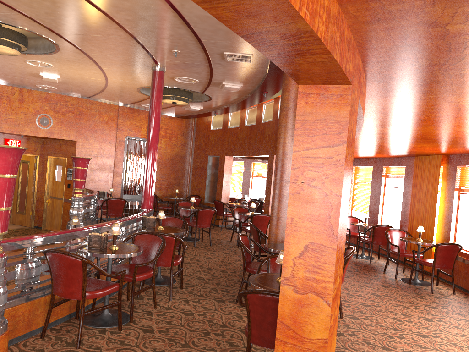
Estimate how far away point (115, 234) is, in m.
4.003
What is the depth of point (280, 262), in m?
3.310
